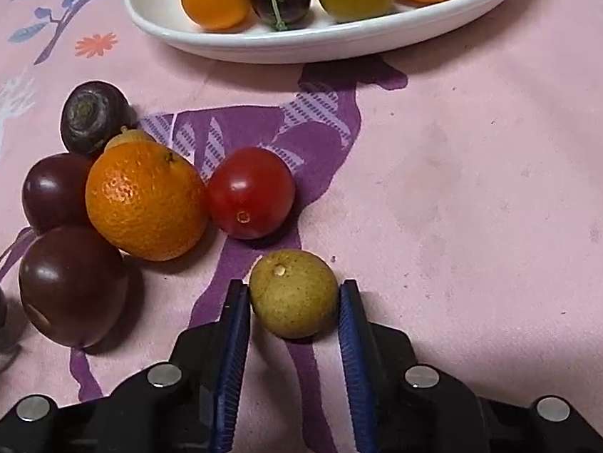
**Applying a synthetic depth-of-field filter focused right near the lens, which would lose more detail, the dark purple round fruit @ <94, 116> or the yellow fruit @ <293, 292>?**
The dark purple round fruit

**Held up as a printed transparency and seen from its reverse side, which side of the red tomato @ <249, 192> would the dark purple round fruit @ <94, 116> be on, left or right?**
Right

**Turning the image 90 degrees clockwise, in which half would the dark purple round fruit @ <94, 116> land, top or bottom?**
Top

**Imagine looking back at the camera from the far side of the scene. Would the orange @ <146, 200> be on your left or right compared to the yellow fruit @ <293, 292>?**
Right

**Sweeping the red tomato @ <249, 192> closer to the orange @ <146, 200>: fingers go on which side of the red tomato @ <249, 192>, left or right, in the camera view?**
Right

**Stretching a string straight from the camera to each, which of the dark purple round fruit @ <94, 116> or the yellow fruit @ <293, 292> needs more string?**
The dark purple round fruit

